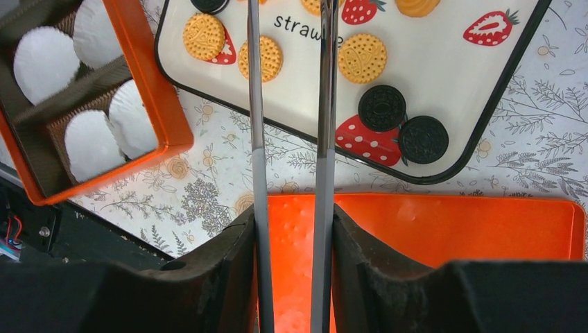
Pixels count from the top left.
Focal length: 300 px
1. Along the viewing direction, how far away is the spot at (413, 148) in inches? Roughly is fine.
approximately 12 inches
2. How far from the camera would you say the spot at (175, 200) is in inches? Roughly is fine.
approximately 15 inches
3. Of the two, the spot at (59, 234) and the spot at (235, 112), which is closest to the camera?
the spot at (235, 112)
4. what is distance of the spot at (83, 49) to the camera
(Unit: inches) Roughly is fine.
approximately 14 inches
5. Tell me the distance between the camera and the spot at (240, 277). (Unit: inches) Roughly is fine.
approximately 3 inches
